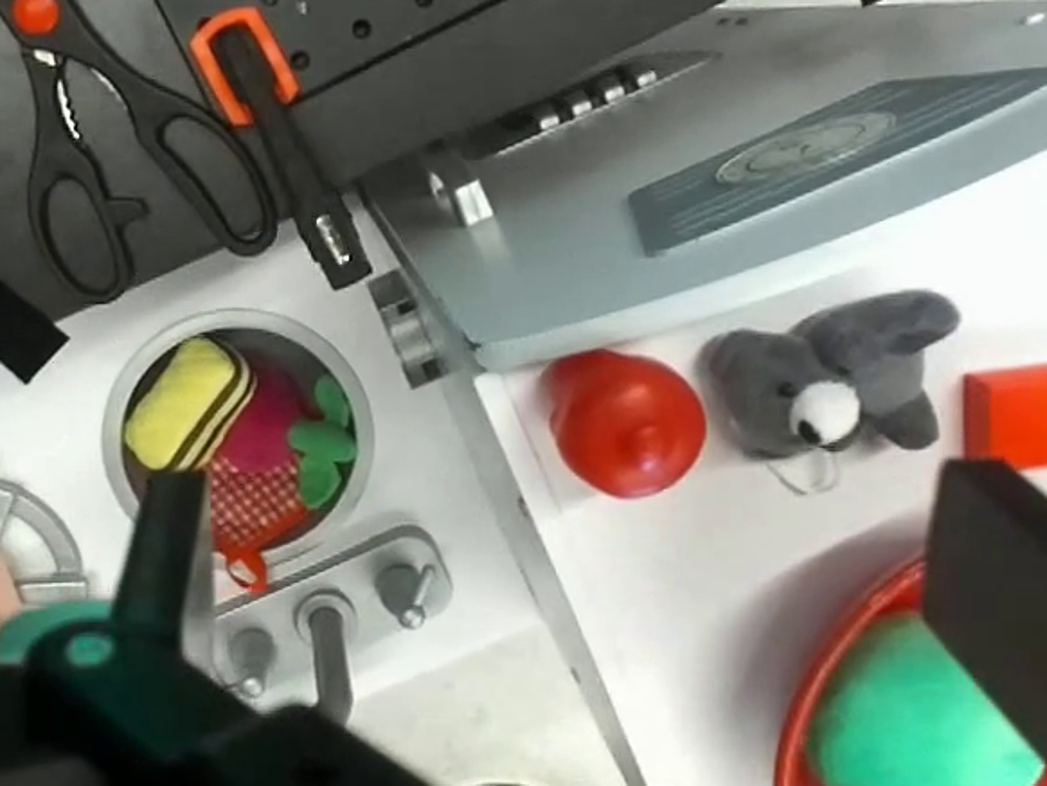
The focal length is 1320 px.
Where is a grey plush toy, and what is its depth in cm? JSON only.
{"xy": [815, 382], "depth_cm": 37.2}
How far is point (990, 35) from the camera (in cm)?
47.1
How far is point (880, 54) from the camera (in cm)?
51.4
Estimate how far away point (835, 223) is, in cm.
35.6
